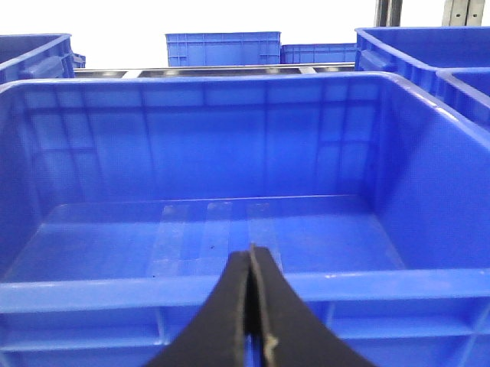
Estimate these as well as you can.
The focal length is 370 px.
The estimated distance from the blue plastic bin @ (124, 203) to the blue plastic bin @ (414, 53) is 54.1cm.
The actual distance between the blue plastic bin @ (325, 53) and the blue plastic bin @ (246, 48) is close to 32.6cm.
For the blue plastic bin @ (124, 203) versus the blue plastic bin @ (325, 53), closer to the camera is the blue plastic bin @ (124, 203).
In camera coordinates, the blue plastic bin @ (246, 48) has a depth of 113.9cm.
